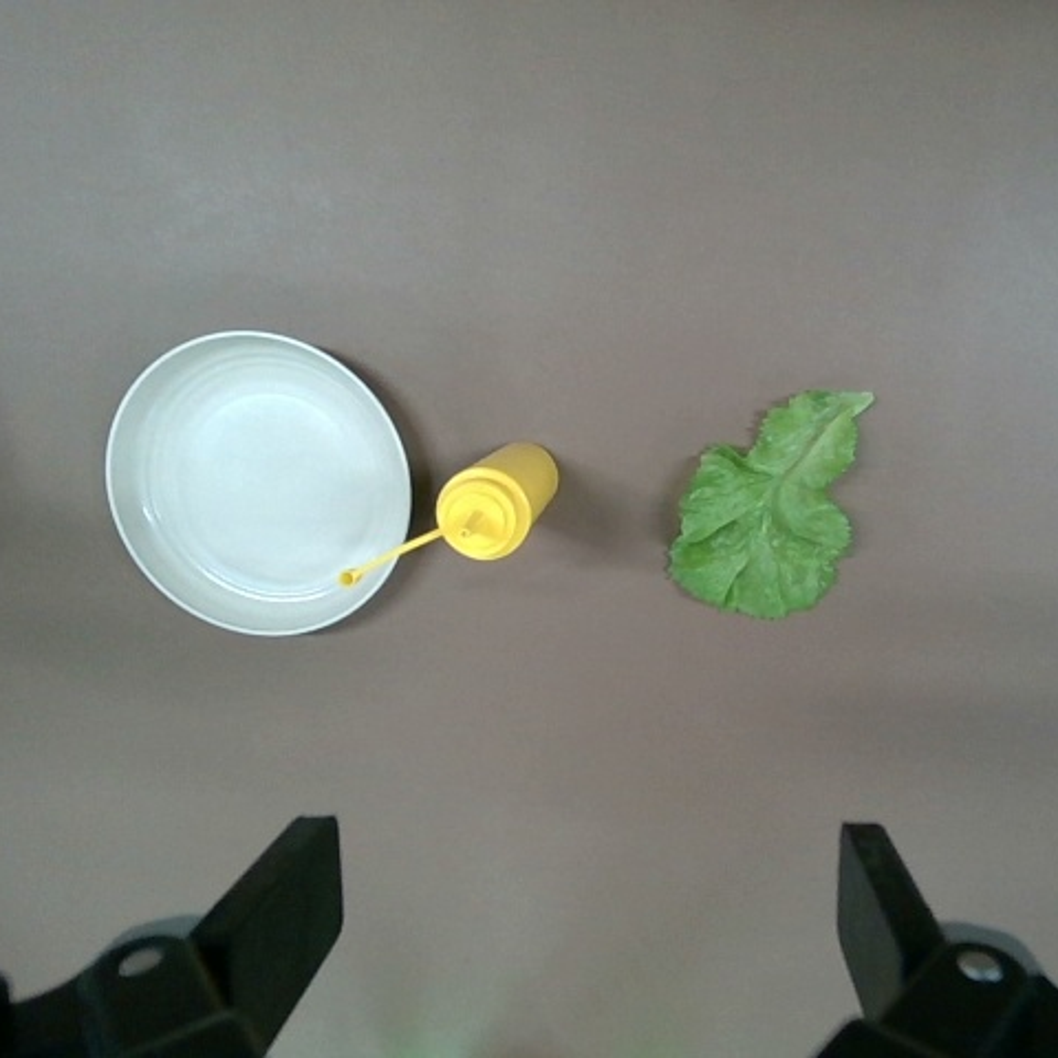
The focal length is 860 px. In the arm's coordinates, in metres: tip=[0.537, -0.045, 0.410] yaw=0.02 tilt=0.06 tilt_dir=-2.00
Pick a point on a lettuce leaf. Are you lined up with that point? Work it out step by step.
Lettuce leaf: pixel (759, 549)
Spot straight below the gripper: (647, 518)
Offset right in the picture ≈ 0.075 m
Offset up in the picture ≈ -0.019 m
Picture right, in the arm's axes = (cos(yaw), sin(yaw)) = (cos(0.02), sin(0.02)) = (1.000, 0.020)
Picture up, in the arm's axes = (-sin(yaw), cos(yaw)) = (-0.020, 1.000)
Move = offset right × picture right + offset up × picture up = 0.075 × (1.000, 0.020) + (-0.019) × (-0.020, 1.000) = (0.075, -0.017) m
New position = tip + move = (0.537, -0.045) + (0.075, -0.017) = (0.612, -0.062) m
Distance to move = √(0.075² + (-0.017)²) = 0.077 m
Lined up (within 0.02 m)? 0.077 ≥ 0.02, so no
